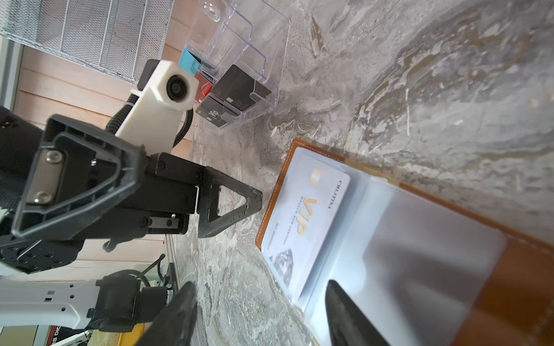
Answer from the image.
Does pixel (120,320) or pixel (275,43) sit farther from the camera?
Pixel (120,320).

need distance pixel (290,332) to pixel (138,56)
Roughly 620 millimeters.

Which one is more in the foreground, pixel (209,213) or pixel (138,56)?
Pixel (209,213).

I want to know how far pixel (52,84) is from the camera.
Roughly 494 millimeters.

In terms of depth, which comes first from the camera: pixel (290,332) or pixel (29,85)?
Pixel (290,332).

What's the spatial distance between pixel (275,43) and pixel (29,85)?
Roughly 645 millimeters.

